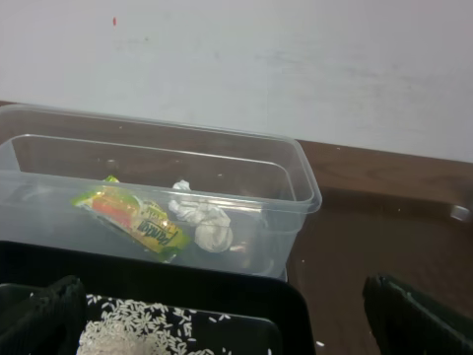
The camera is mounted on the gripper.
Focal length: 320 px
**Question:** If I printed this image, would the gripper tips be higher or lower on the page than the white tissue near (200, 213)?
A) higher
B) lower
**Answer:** B)

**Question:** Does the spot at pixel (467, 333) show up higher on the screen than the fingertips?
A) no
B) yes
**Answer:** A)

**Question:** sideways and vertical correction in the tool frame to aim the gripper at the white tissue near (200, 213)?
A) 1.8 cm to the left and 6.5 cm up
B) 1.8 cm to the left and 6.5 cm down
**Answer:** B)

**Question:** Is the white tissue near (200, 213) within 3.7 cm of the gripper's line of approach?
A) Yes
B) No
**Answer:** B)

